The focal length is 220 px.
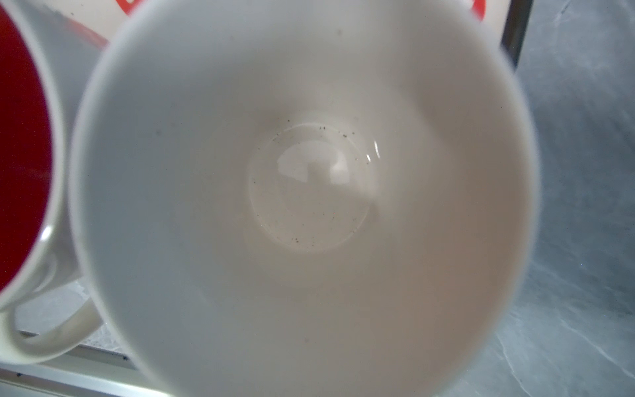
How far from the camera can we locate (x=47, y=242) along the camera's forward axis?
0.163ft

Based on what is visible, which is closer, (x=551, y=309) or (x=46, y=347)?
(x=46, y=347)

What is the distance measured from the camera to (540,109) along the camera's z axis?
4.83 inches

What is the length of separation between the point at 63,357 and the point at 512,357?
294 mm

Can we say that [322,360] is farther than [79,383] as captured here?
No

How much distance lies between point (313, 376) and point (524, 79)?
16.8cm

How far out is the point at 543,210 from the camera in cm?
12.7

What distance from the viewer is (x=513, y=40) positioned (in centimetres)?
10.5

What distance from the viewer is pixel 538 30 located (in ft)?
0.392

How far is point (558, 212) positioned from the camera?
4.99 inches

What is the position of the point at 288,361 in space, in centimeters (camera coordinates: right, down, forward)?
(-0.6, 4.7, 6.6)

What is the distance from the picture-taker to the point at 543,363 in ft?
0.441

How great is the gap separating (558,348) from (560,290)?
0.110 ft

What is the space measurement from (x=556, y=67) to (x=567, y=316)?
134 millimetres

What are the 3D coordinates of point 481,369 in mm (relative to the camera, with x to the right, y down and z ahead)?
(105, 101, 136)

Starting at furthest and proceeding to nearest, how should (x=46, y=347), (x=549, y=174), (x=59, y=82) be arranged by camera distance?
1. (x=549, y=174)
2. (x=46, y=347)
3. (x=59, y=82)

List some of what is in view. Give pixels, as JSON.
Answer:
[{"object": "white-inside cup", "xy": [309, 206]}]

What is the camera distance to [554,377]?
0.135 meters
